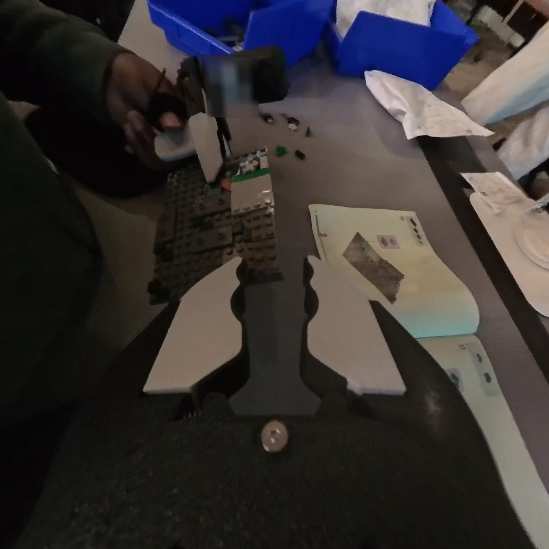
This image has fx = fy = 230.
- Range to point 136,318 in inches?
= 8.6
- Figure out whether point 304,60 or point 13,366 is nearer the camera.
= point 13,366
- Is point 238,173 farther from the camera than point 327,238? (yes/no)
= no
- camera-to-point 81,77 minus camera-to-point 228,465 in inches?
= 7.4
